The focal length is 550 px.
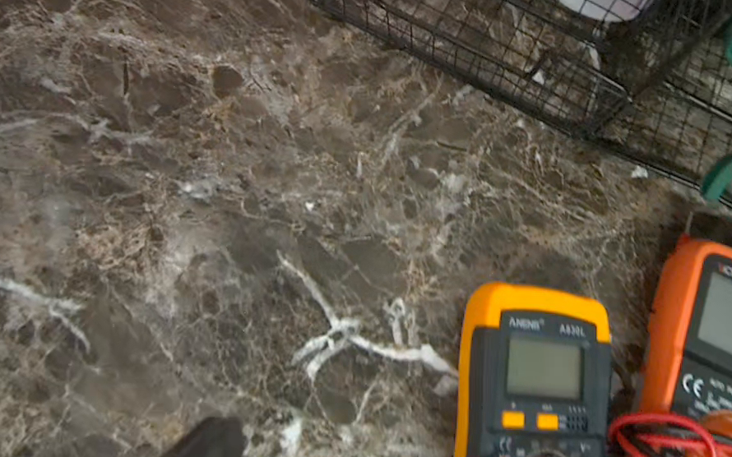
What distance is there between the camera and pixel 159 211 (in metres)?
0.31

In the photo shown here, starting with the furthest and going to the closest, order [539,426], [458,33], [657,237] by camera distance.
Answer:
1. [458,33]
2. [657,237]
3. [539,426]

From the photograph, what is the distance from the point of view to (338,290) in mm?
301

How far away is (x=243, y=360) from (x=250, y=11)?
0.18m

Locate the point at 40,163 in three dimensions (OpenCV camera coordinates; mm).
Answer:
(-154, -34, 319)

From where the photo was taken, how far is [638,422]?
9.74 inches

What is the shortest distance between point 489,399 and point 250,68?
207 mm

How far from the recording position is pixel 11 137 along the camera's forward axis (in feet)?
1.06

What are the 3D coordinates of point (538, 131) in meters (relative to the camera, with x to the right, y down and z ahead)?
(0.101, -0.053, 0.308)

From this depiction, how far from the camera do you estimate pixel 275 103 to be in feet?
1.04

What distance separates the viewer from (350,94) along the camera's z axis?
1.042 ft

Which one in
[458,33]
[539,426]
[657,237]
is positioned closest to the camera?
[539,426]

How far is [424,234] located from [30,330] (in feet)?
0.60

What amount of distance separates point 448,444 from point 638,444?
0.09 m

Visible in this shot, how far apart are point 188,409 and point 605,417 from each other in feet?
0.63

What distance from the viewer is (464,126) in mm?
311

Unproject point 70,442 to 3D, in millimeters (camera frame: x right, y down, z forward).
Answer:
(-122, 83, 298)

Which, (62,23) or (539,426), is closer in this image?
(539,426)

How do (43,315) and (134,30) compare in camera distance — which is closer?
(43,315)

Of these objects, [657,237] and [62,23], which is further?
[62,23]

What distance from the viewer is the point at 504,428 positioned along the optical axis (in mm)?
243

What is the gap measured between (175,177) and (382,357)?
0.449 ft

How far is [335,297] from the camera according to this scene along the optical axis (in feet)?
0.99
